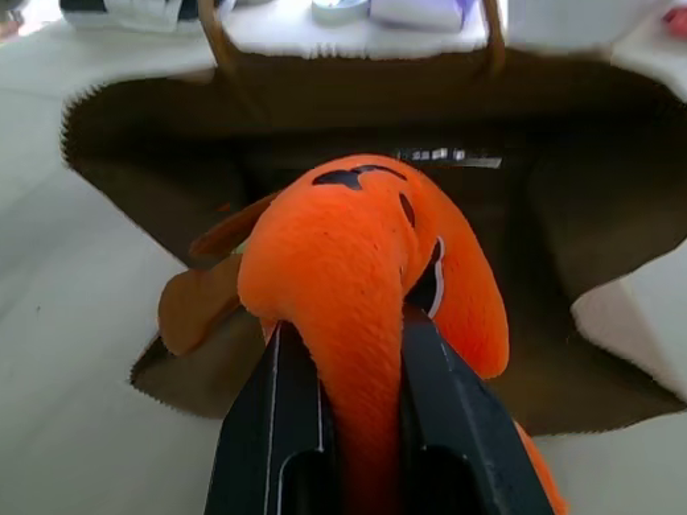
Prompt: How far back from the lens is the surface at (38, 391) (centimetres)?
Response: 22.2cm

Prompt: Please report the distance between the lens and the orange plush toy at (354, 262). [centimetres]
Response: 7.1cm

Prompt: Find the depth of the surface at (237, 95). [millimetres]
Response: 157mm

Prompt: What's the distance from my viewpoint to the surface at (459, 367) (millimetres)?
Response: 68mm

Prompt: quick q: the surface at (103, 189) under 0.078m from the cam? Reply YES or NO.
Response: NO

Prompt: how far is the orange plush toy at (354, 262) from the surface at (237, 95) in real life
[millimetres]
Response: 105mm

